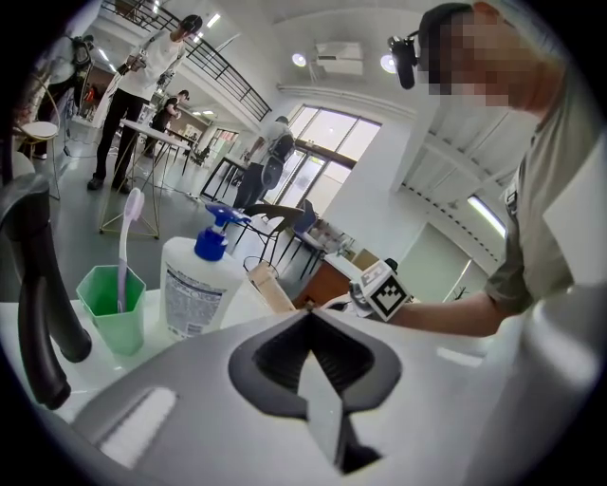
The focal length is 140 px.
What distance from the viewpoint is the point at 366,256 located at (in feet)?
11.673

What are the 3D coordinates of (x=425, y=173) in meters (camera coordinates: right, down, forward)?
(2.359, -1.345, 2.194)

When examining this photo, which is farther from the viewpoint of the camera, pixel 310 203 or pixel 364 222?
pixel 364 222

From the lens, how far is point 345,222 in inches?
148.32

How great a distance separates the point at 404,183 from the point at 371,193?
902 millimetres

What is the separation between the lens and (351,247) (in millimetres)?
3705

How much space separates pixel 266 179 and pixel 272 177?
8.7 centimetres

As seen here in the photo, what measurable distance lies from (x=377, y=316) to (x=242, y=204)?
6.787 ft

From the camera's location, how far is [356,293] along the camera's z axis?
255 millimetres

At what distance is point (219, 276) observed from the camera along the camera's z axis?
126 mm

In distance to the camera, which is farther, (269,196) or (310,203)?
(269,196)

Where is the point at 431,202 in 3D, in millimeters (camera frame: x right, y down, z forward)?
(3192, -985, 2917)

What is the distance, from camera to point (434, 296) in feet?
9.575

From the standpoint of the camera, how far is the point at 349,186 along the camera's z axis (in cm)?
375.3

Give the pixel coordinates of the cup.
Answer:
(112, 308)

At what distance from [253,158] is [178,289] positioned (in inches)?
82.14

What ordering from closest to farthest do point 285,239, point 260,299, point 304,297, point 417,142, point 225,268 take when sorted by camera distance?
1. point 225,268
2. point 260,299
3. point 304,297
4. point 417,142
5. point 285,239

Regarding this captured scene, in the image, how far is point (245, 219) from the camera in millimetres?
139
